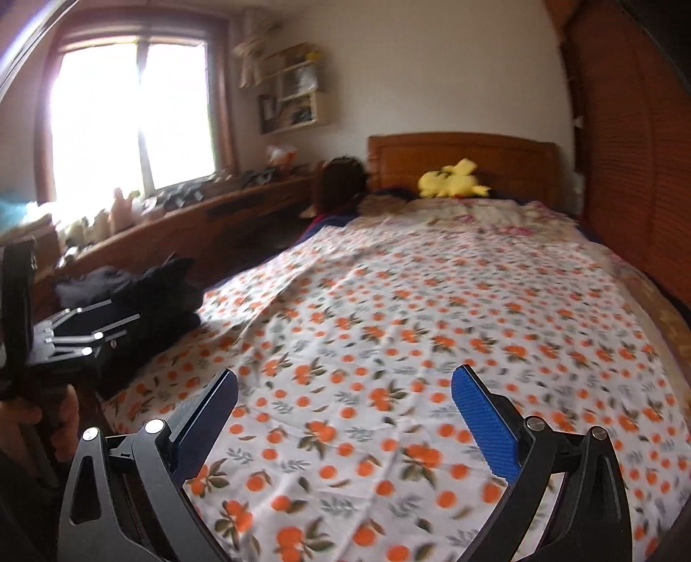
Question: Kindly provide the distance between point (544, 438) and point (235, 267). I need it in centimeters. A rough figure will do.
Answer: ~160 centimeters

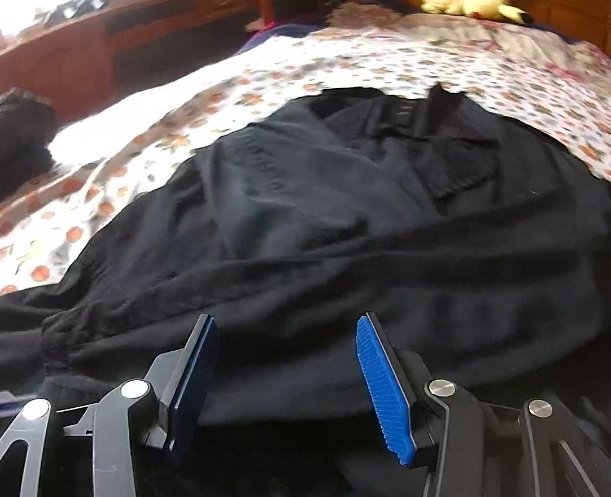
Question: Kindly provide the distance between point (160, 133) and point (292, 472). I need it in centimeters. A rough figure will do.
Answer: ~46 centimeters

